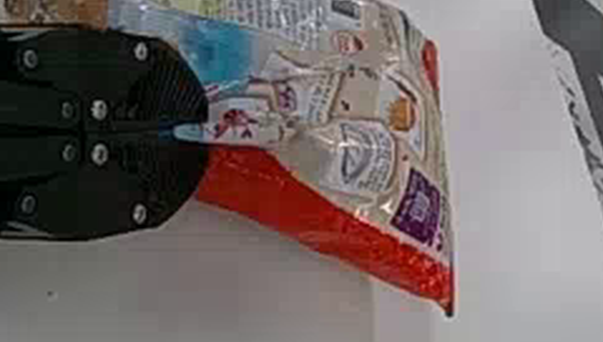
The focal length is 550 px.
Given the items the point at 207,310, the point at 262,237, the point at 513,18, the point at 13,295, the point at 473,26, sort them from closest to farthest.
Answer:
the point at 13,295 → the point at 207,310 → the point at 262,237 → the point at 473,26 → the point at 513,18

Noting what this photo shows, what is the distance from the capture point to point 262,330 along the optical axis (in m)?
0.236

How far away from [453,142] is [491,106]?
0.285 ft

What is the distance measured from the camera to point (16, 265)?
194 mm

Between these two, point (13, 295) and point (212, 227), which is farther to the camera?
point (212, 227)

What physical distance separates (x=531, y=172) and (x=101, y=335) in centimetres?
35.8

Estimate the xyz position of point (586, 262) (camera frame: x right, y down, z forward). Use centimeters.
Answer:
(23.7, 7.7, 43.3)

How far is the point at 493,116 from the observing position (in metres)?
0.439

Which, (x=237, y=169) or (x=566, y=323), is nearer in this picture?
(x=237, y=169)

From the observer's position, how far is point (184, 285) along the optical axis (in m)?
0.225

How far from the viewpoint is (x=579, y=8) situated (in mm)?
3411

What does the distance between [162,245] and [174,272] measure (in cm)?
1.2

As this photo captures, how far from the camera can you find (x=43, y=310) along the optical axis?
0.194 meters

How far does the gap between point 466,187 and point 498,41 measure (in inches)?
8.39

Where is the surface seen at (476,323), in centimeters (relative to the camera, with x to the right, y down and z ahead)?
(10.4, 9.0, 32.0)

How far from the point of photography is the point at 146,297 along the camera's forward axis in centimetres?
21.4

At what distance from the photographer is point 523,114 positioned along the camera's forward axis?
1.569ft
